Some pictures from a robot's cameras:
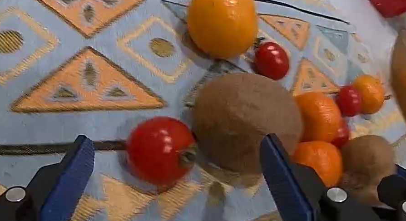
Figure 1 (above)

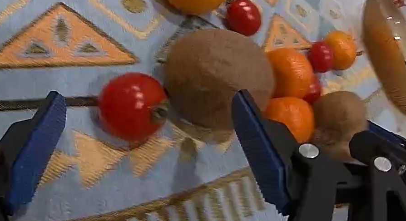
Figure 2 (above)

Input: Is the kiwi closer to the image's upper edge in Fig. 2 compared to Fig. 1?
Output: Yes
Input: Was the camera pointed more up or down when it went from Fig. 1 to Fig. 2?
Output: Down
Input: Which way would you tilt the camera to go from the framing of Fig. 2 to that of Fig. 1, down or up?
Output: Up
